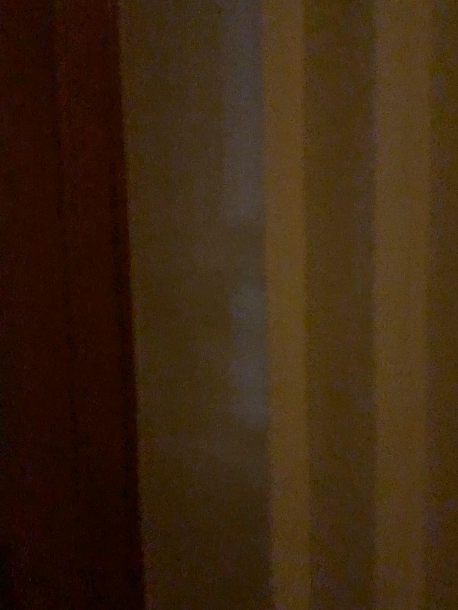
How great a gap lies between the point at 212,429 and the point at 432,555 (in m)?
0.74

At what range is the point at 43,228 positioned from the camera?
0.97 meters

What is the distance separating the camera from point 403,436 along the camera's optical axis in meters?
1.23

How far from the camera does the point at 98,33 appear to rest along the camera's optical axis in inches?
40.6

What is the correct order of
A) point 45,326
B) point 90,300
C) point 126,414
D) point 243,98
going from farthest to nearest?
point 126,414 → point 90,300 → point 45,326 → point 243,98

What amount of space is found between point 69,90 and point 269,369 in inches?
26.3

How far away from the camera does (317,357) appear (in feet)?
3.36

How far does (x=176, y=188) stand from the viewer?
3.35 feet

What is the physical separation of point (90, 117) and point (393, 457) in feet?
3.26

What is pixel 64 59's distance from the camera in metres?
0.98

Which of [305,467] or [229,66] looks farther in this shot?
[305,467]

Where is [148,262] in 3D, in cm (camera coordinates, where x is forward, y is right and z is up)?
(105, -17, 8)

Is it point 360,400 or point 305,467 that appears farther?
point 305,467

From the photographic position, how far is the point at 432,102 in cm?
115

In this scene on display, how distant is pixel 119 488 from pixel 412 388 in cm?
70

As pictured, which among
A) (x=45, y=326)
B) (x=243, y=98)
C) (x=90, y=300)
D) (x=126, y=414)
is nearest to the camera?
(x=243, y=98)

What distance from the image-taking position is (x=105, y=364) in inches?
42.9

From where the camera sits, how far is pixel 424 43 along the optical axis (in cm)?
116

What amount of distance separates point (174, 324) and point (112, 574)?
1.91 ft

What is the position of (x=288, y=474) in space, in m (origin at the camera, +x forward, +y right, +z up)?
(1.06, 0.13, -0.37)

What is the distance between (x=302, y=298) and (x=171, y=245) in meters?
0.29

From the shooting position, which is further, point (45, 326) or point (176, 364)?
point (176, 364)

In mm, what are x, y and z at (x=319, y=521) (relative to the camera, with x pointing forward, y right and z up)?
(1052, 190, -464)
